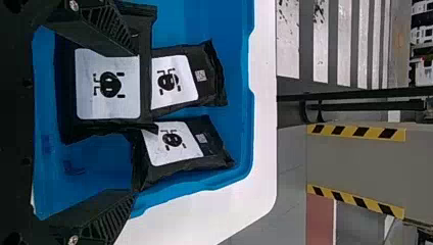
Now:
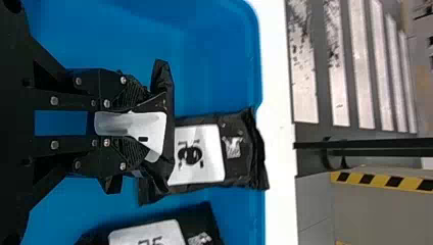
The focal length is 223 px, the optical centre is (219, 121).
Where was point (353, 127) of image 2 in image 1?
[331, 83]
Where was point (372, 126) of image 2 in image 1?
[348, 83]
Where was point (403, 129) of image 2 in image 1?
[376, 87]
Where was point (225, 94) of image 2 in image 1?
[222, 23]
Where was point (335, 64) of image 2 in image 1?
[320, 20]
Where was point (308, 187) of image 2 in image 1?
[287, 138]
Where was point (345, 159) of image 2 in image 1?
[321, 113]
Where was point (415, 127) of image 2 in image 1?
[386, 86]
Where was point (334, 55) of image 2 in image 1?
[319, 10]
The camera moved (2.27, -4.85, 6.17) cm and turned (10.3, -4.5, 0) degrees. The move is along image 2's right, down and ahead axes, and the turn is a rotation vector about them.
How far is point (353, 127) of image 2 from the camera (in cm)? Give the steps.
Match in image 1: (331, 83)
Lens distortion: small
With the camera's turn undone = (331, 83) rotated by (-10.3, 4.5, 0) degrees = (352, 123)
Shift in y = 123 - 127 = -4 px, too small to triangulate
Depth: about 263.2 cm
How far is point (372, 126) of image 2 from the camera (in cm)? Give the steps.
Match in image 1: (348, 83)
Lens distortion: small
With the camera's turn undone = (348, 83) rotated by (-10.3, 4.5, 0) degrees = (370, 123)
Shift in y = 123 - 126 = -3 px, too small to triangulate
Depth: about 305.3 cm
